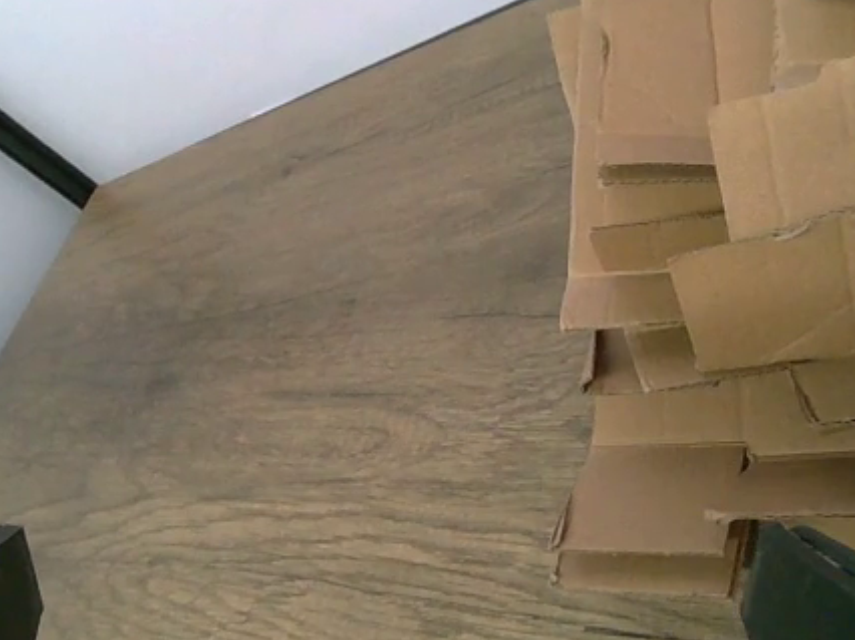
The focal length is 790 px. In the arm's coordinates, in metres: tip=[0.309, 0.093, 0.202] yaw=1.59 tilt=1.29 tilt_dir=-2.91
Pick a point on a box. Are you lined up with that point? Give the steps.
Box: pixel (853, 281)
Where the gripper would land if it went straight down: below the image
Offset right in the image ≈ 0.067 m
Offset up in the image ≈ 0.113 m
Image right, in the arm's axes = (cos(yaw), sin(yaw)) = (cos(1.59), sin(1.59)) = (-0.019, 1.000)
Image up, in the arm's axes = (-sin(yaw), cos(yaw)) = (-1.000, -0.019)
Move = offset right × image right + offset up × image up = 0.067 × (-0.019, 1.000) + 0.113 × (-1.000, -0.019) = (-0.114, 0.065) m
New position = tip + move = (0.309, 0.093) + (-0.114, 0.065) = (0.195, 0.158) m
Distance to move = √((-0.114)² + 0.065²) = 0.131 m
Lined up (within 0.02 m)? 0.131 ≥ 0.02, so no
